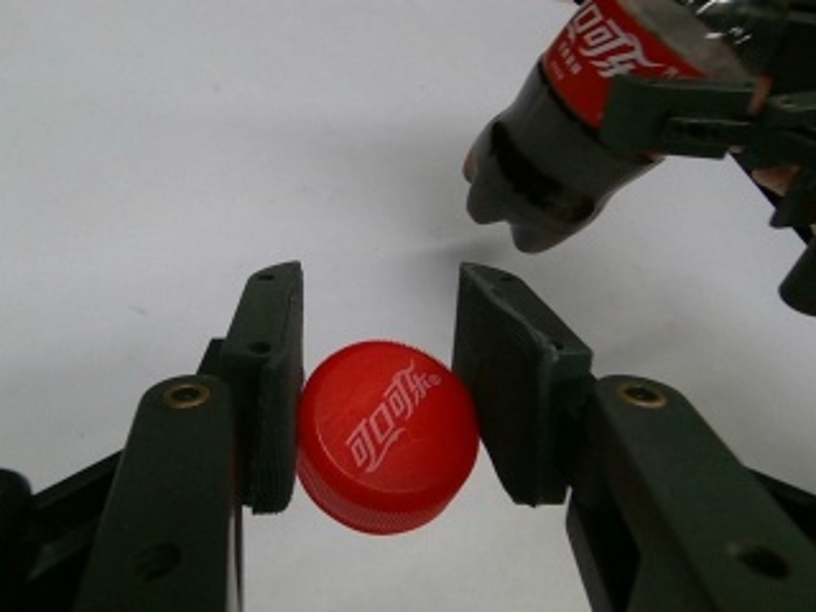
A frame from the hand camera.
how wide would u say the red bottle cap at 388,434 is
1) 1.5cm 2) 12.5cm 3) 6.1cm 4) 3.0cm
4) 3.0cm
